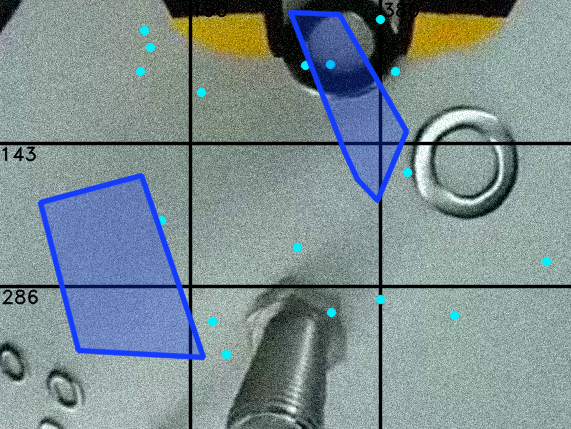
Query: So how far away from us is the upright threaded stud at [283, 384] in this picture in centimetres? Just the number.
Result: 8.1
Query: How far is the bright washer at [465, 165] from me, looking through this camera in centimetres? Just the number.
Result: 12.5
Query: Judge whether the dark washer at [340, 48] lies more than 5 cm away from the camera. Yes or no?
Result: Yes
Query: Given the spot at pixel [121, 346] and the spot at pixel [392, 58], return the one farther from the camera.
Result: spot at pixel [121, 346]
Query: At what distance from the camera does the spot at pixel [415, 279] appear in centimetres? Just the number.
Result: 13.0
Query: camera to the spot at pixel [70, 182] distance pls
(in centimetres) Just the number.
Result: 14.3
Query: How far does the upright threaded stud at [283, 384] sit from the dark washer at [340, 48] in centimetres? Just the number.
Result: 10.1
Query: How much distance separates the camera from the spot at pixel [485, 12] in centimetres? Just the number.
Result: 7.7
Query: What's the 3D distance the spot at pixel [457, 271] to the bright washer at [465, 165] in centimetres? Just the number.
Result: 3.5
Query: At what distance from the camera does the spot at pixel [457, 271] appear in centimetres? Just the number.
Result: 12.8
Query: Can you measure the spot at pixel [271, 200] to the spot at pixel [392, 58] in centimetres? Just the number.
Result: 5.9
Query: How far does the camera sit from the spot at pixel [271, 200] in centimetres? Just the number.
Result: 13.4
